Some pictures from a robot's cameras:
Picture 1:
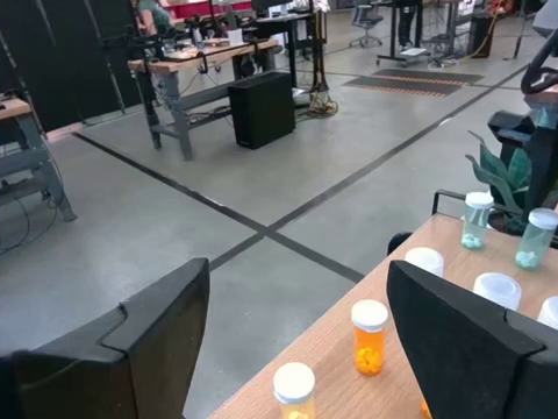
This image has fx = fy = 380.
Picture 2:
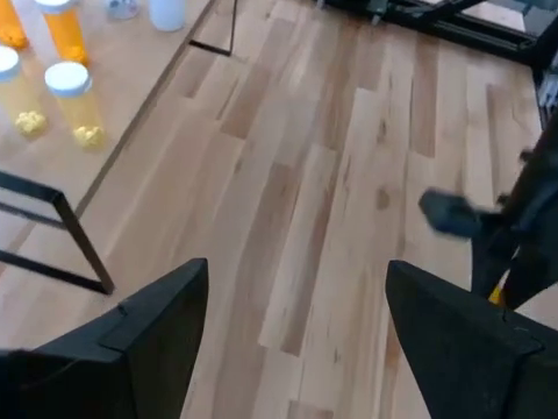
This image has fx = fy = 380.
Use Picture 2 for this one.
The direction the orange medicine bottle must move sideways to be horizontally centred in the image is right.
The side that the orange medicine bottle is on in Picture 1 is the right.
